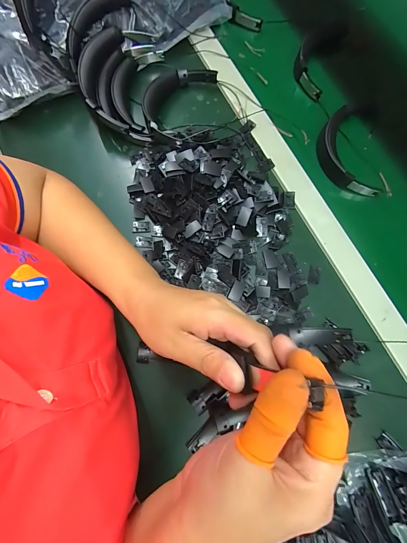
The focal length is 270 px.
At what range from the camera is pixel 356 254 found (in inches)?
14.38

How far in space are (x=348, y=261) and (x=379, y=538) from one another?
309mm

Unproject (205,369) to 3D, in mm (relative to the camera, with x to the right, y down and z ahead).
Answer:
(2, 68, 185)

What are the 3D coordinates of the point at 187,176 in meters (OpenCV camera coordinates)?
(-0.021, -0.129, 0.361)

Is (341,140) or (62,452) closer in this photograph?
(62,452)

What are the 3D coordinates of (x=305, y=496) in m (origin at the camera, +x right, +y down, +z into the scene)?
(0.051, 0.113, 0.135)

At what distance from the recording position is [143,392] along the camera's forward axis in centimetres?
32.5

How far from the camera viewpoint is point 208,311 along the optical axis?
0.186m

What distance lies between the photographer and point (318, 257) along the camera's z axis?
1.219 feet

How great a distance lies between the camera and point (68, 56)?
1.200ft

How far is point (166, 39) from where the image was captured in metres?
0.421

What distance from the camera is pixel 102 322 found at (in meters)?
0.241

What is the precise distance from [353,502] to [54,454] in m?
0.329

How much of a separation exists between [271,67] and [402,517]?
0.648m

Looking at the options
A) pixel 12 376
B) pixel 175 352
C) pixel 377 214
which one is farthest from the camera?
pixel 377 214

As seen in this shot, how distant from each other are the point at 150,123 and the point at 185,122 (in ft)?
0.240

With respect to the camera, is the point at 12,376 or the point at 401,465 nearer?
the point at 12,376

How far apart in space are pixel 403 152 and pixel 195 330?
17.40 inches

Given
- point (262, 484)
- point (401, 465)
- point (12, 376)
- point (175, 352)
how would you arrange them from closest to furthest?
point (262, 484) < point (12, 376) < point (175, 352) < point (401, 465)

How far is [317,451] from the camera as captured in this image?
0.462 feet

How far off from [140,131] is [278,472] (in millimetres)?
413

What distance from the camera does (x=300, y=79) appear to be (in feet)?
1.417

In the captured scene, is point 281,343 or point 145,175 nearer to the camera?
point 281,343
